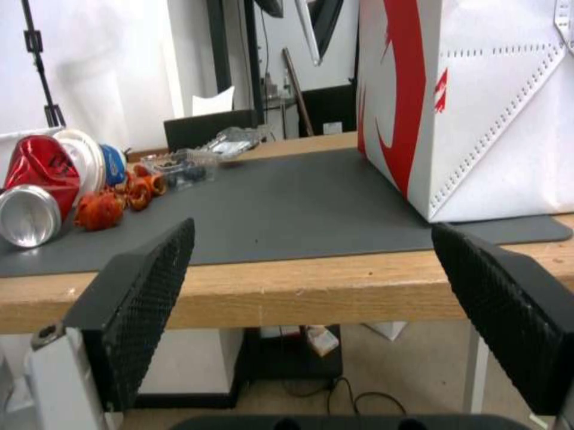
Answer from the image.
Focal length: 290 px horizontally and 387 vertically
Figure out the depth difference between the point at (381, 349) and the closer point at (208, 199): Around 91.5 centimetres.
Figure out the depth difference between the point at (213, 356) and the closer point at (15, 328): Around 93.3 centimetres.
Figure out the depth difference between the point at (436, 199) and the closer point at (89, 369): Around 16.1 centimetres.
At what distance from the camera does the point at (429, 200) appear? Around 23.2 centimetres.
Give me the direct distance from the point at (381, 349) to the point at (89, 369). Around 139.4 centimetres.
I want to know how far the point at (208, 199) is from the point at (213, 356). Around 92.4 centimetres.
